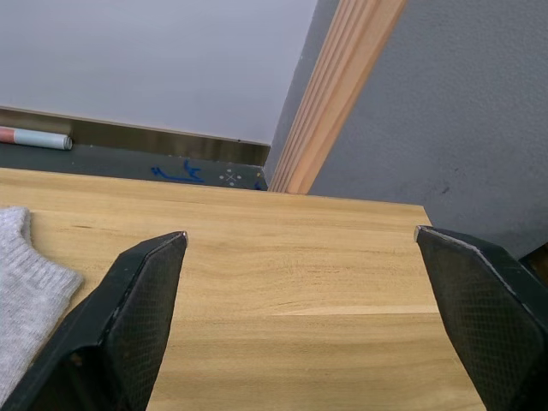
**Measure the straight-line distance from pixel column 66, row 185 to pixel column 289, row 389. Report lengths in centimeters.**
20.0

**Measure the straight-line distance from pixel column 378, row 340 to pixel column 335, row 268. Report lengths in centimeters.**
5.4

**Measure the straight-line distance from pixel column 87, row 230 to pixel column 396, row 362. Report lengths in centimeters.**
21.1

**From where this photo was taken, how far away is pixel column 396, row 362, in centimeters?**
20.1

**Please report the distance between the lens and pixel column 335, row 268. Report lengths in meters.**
0.238

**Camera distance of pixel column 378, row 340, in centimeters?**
20.9

